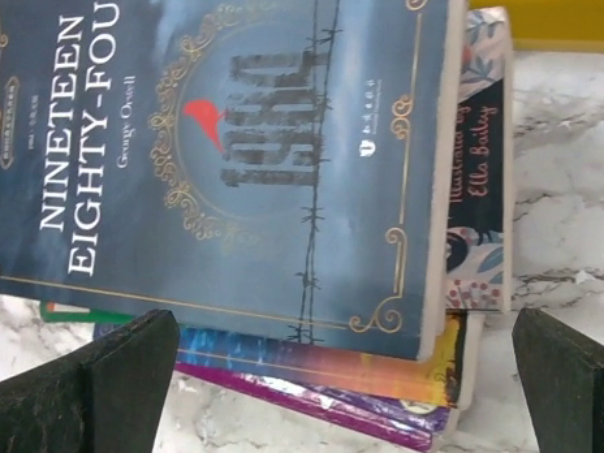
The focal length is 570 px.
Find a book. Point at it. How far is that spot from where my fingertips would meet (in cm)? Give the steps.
Where the fingertips would meet: at (341, 319), depth ≈ 14.9 cm
Book: at (483, 188), depth ≈ 22.5 cm
Ahead = object depth - fingertip depth = 22.5 - 14.9 = 7.6 cm
Right of the fingertips ≈ 5.3 cm
Down from the fingertips ≈ -4.3 cm
Distance = sqrt(ahead^2 + right^2 + down^2) = sqrt(7.6^2 + 5.3^2 + (-4.3)^2) = 10.2 cm
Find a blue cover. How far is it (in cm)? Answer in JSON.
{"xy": [215, 64], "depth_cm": 19.8}
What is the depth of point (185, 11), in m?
0.20
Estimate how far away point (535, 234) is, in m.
0.33
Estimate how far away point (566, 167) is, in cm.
33.0
